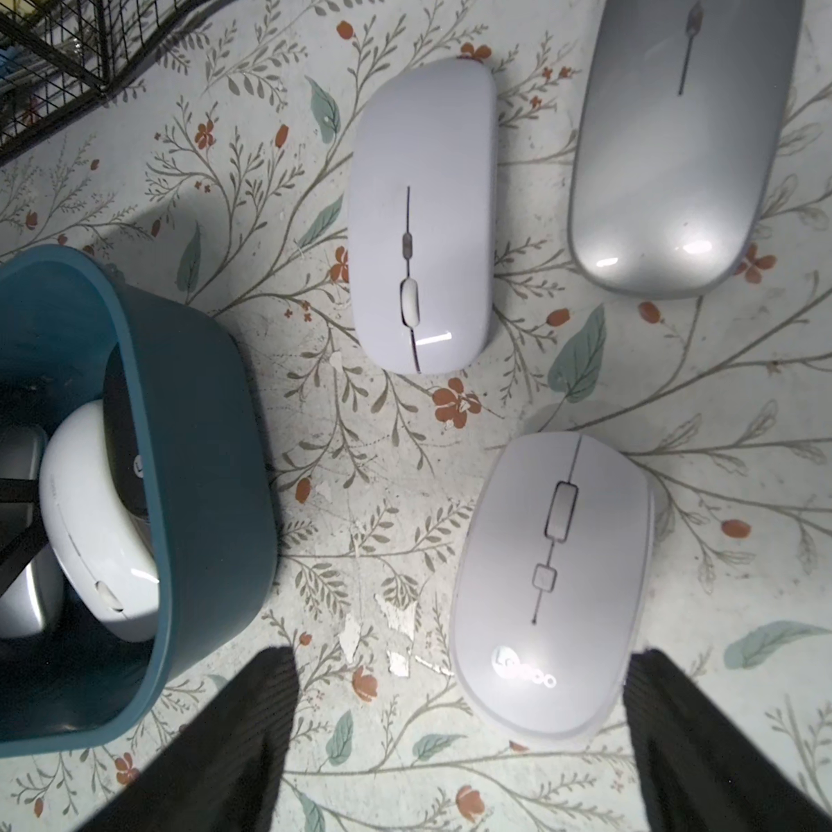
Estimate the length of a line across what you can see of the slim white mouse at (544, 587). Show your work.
Actual span ≈ 5.8 cm
Edge pixels: (459, 570), (641, 608)
Apparent span = sqrt((641 - 459)^2 + (608 - 570)^2) = 186 px
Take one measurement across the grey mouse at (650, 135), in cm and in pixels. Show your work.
Actual span ≈ 5.7 cm
Edge pixels: (581, 123), (773, 157)
Apparent span = sqrt((773 - 581)^2 + (157 - 123)^2) = 195 px
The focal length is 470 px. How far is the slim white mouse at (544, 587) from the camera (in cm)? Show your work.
Distance = focal length * actual span / apparent span = 470 * 5.8 / 186 = 14.7 cm
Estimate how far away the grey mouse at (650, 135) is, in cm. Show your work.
Distance = focal length * actual span / apparent span = 470 * 5.7 / 195 = 13.7 cm
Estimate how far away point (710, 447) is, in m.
0.155
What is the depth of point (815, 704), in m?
0.145
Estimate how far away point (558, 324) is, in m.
0.173
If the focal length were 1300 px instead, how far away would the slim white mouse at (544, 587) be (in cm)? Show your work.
Distance = focal length * actual span / apparent span = 1300 * 5.8 / 186 = 40.5 cm
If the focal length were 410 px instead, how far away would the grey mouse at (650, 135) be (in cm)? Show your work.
Distance = focal length * actual span / apparent span = 410 * 5.7 / 195 = 12.0 cm
